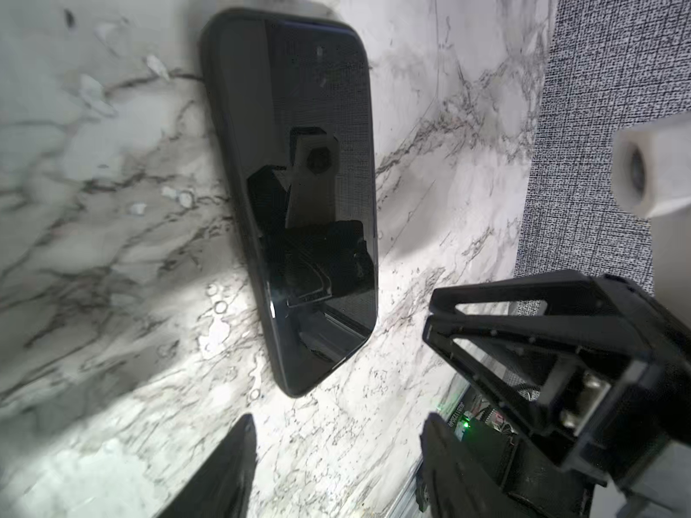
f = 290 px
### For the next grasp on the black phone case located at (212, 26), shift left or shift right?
Left.

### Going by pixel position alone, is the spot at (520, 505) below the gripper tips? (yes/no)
Yes.

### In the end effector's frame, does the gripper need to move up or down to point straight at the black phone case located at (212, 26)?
Up.

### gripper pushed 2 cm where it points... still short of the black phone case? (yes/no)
Yes.

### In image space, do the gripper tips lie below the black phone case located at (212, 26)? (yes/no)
Yes.

